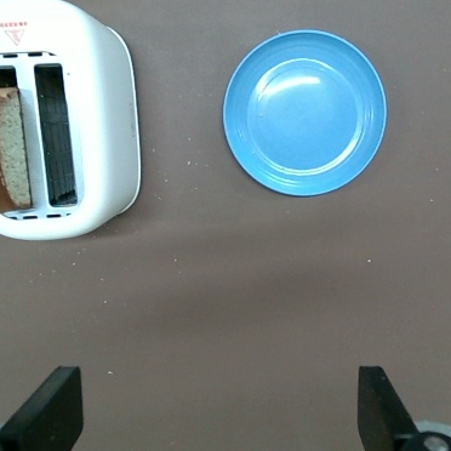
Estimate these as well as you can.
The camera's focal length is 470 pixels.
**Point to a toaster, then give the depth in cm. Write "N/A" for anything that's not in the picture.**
x=107, y=120, 44.1 cm

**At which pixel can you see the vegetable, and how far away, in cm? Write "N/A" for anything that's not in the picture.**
N/A

